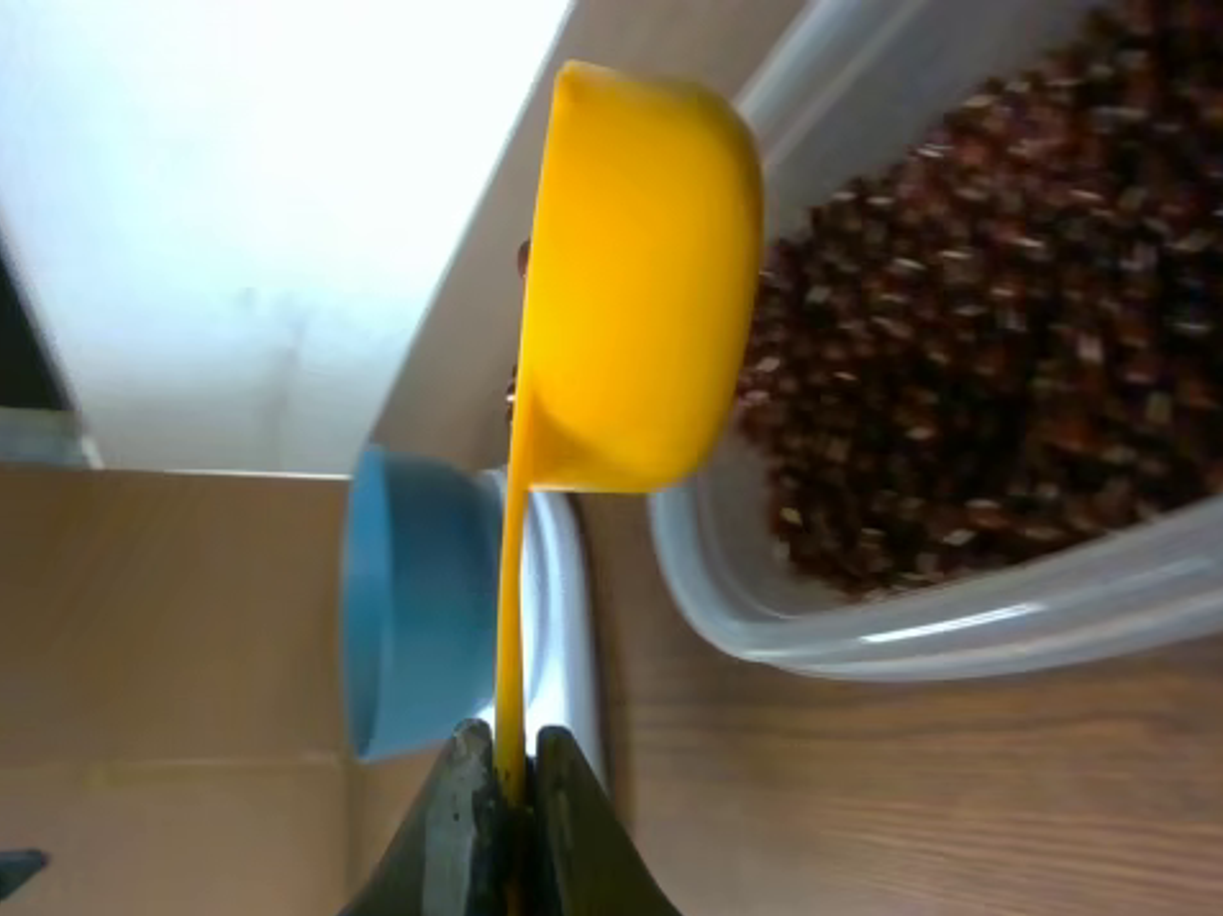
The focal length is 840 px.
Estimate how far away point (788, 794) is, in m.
0.265
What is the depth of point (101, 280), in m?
0.768
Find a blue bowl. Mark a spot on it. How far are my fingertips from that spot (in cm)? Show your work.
Where the fingertips would meet: pixel (524, 766), depth ≈ 9.5 cm
Blue bowl: pixel (421, 517), depth ≈ 39.7 cm
Ahead = object depth − fingertip depth = 39.7 − 9.5 = 30.2 cm
Right of the fingertips ≈ -4.9 cm
Down from the fingertips ≈ -0.8 cm
Total distance = √(ahead² + right² + down²) = √(30.2² + (-4.9)² + (-0.8)²) = 30.6 cm
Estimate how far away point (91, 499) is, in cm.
118.4
